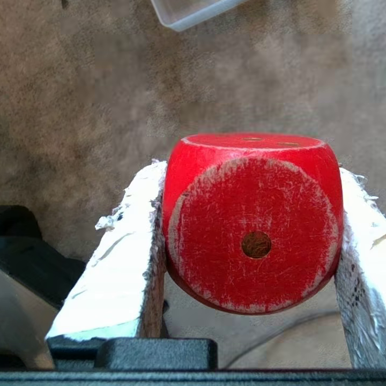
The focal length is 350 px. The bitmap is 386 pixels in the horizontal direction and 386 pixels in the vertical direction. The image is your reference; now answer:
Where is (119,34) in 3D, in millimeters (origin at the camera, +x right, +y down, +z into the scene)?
(-110, -240, 530)

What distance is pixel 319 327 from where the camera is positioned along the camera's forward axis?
607 mm

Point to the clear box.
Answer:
(188, 13)

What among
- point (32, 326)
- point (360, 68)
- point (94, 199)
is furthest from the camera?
point (94, 199)

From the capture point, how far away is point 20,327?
1.223ft

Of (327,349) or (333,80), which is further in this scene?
(327,349)

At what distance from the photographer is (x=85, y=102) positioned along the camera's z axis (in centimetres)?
55.4

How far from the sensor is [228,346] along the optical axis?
2.068ft

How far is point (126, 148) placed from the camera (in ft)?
1.84

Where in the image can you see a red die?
(253, 224)

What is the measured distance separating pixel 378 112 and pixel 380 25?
128mm

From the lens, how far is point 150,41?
0.53 metres

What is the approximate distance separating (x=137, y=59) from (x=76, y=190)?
233 millimetres

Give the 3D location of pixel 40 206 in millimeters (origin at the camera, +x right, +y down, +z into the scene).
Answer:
(-254, 23, 593)

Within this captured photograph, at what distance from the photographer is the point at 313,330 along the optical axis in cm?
60.9

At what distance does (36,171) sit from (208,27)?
35.7 centimetres

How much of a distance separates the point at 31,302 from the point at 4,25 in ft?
1.40

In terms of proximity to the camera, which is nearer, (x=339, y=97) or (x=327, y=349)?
(x=339, y=97)

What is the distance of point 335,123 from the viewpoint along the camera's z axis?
0.53 meters
